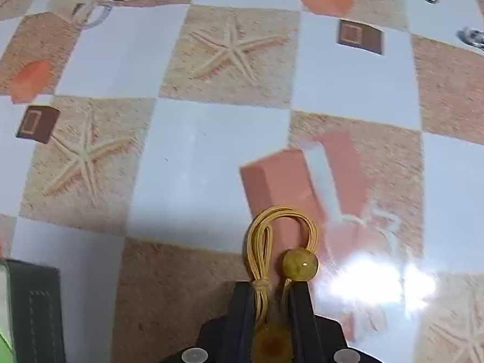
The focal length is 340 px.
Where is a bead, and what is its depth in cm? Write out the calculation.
Location: (300, 262)
Endpoints: (282, 264), (318, 264)
Apparent size = 318 - 282 = 36 px
Actual size: about 1.4 cm
Depth = focal length * actual size / apparent size = 340 * 1.4 / 36 = 13.2 cm
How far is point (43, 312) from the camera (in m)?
0.11
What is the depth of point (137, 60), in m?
0.15
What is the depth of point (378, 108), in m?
0.15
